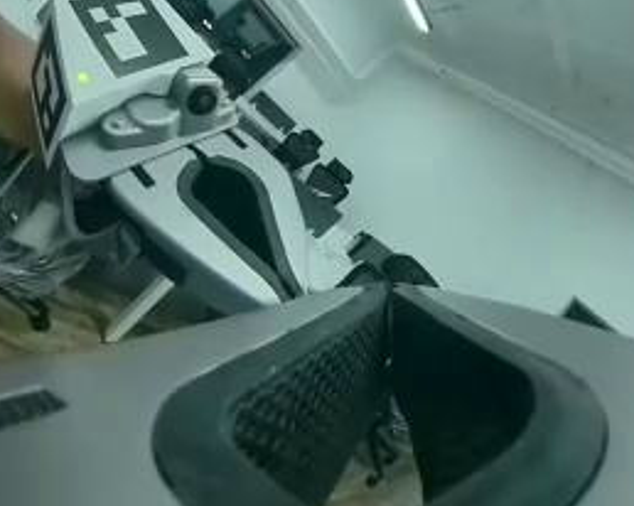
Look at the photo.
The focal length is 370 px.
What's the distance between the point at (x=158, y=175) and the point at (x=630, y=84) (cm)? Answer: About 352.0 cm
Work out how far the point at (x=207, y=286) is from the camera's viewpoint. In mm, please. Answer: About 177 mm
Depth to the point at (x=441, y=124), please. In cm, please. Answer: About 399.1 cm
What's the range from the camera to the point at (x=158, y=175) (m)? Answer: About 0.178 m
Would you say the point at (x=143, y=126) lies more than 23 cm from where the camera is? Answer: Nope
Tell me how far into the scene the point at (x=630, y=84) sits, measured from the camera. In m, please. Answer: About 2.158 m
